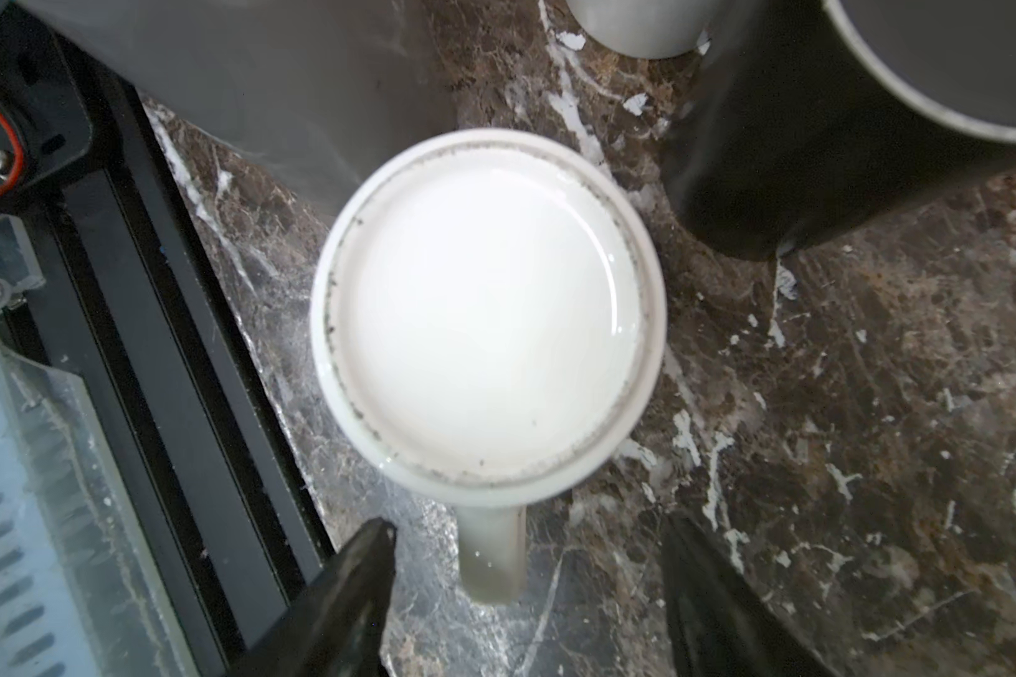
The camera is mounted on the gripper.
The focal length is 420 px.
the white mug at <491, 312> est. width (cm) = 7.4
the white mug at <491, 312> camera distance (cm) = 9.0
